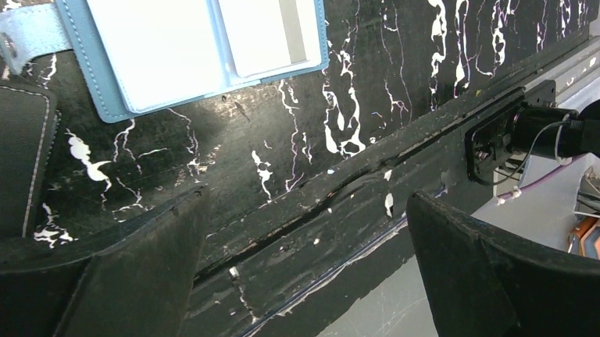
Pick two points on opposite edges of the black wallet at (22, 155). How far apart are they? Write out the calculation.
Physical size ≈ 7.4 cm
Edge pixels: (22, 86), (22, 235)
Size in the image = 235 - 86 = 149 px
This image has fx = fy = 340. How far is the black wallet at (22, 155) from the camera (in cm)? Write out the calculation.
Distance = focal length · physical size / size in the image = 340 · 7.4 / 149 = 16.9 cm
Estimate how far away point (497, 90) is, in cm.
41.0
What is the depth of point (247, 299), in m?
0.275
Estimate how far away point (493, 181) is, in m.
0.444
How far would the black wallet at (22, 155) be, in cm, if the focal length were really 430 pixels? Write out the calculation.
Distance = focal length · physical size / size in the image = 430 · 7.4 / 149 = 21.4 cm
